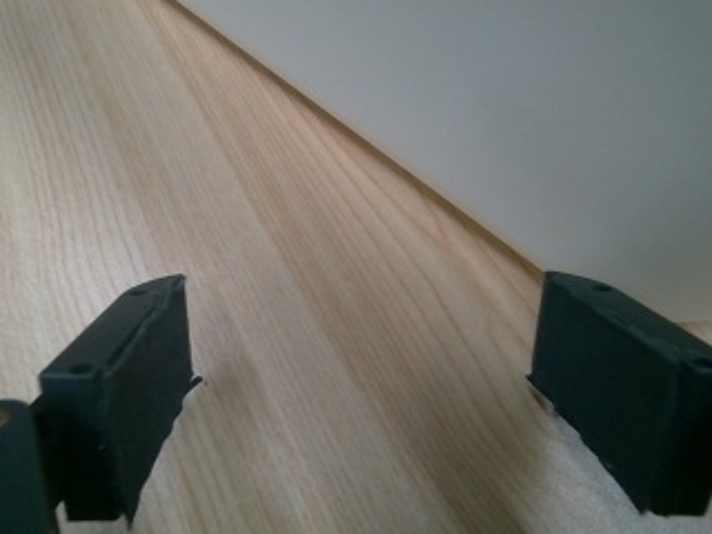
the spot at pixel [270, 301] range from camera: 119 mm
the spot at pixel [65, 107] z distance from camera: 150 mm
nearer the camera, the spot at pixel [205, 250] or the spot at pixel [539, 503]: the spot at pixel [539, 503]
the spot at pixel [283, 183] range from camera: 138 mm
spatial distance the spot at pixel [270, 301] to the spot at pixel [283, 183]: 38 mm
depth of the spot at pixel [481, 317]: 120 mm
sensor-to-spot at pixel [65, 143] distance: 143 mm
